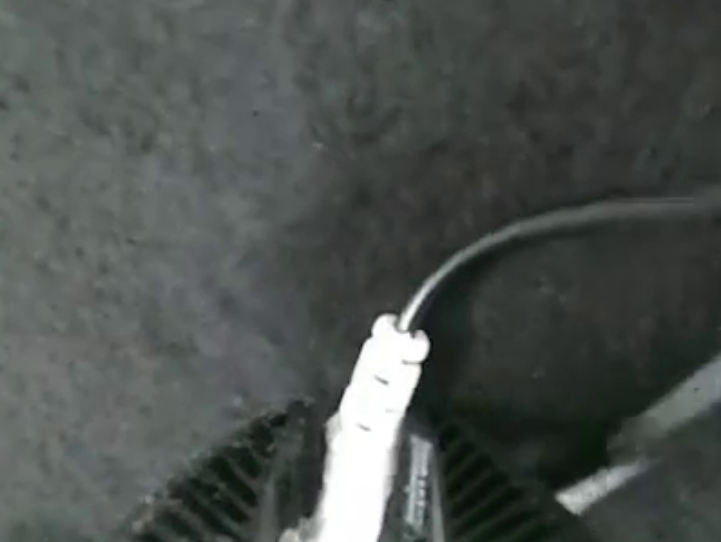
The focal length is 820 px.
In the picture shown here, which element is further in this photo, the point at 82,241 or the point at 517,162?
the point at 82,241

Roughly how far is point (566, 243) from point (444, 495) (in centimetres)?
3.6

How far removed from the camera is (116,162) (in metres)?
0.12

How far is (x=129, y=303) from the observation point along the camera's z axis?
0.417 ft

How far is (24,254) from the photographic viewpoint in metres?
0.13

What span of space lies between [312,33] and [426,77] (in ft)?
0.05

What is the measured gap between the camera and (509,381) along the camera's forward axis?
0.11 metres

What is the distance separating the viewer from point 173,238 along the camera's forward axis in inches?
4.77

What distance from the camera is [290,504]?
0.378ft

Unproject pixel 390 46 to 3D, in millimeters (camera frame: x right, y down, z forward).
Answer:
(4, -28, 103)

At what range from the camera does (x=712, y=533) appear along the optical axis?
11.1 centimetres

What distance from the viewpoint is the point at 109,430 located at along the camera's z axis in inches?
5.36

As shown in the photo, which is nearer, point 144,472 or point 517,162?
point 517,162

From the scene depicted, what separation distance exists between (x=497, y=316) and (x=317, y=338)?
0.087ft

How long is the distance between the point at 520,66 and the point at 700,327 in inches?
1.56

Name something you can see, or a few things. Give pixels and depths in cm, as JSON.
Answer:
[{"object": "white two-prong plug", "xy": [377, 376], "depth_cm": 11.0}]

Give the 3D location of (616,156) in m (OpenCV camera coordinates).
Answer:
(0.031, -0.014, 0.099)
